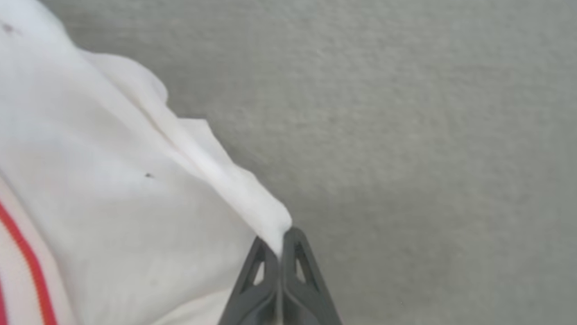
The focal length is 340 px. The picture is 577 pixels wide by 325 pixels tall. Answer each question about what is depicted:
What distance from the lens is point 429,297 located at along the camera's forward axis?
0.162 m

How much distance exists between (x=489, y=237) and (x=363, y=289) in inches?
2.96

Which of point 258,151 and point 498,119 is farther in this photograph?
point 498,119

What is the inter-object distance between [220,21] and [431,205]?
136mm

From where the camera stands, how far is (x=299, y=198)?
0.502 ft

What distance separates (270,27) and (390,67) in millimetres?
65

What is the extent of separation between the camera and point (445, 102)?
0.187 m

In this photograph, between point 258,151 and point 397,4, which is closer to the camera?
point 258,151

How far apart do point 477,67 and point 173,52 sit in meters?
0.165

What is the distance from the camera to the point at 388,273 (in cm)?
15.8

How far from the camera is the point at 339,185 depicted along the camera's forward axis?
0.523ft

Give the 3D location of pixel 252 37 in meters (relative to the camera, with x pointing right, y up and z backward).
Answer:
(-0.018, 0.060, -0.166)

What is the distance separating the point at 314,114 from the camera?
0.164 meters

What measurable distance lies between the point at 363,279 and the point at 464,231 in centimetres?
6.1

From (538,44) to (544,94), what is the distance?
3.3cm

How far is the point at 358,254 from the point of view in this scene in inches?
6.11

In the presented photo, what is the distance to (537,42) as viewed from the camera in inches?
8.52

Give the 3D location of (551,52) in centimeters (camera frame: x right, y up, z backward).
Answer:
(16.3, 6.8, -21.8)

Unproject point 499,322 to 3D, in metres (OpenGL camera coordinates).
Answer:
(0.106, -0.080, -0.170)

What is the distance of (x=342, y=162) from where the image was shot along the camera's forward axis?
0.533ft
